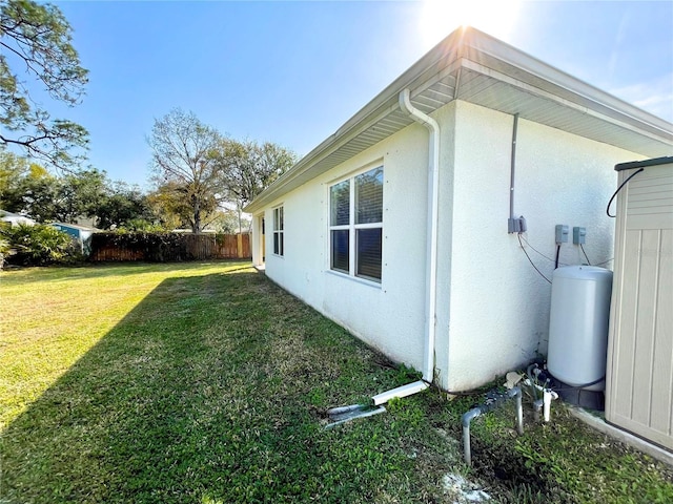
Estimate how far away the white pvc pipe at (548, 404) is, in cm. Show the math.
Endpoints: (547, 391), (547, 422)
True size ≈ 23.6 cm
Size in pixels = 422 - 391 = 31 px
Focal length ≈ 290 px
Distance from the camera = focal length · true size / size in pixels = 290 · 23.6 / 31 = 220.8 cm
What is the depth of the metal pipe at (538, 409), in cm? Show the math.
Endpoints: (537, 400), (537, 422)
True size ≈ 17.4 cm
Size in pixels = 422 - 400 = 22 px
Distance from the camera = focal length · true size / size in pixels = 290 · 17.4 / 22 = 229.4 cm
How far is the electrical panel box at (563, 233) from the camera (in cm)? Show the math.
Endpoints: (561, 224), (561, 245)
True size ≈ 21.3 cm
Size in pixels = 245 - 224 = 21 px
Distance from the camera = focal length · true size / size in pixels = 290 · 21.3 / 21 = 294.1 cm
